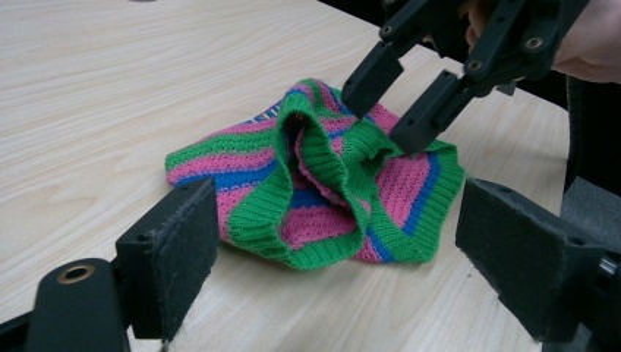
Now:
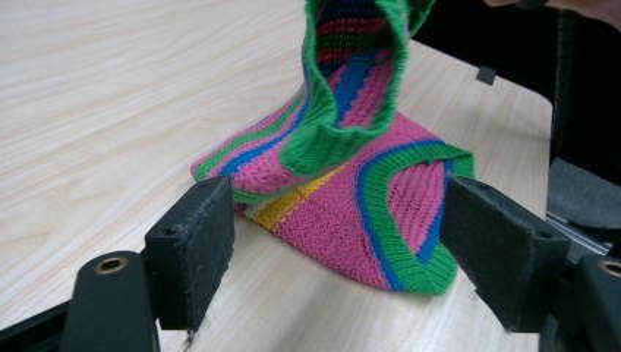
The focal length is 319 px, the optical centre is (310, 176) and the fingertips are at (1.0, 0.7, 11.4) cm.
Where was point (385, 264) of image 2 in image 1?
[375, 239]
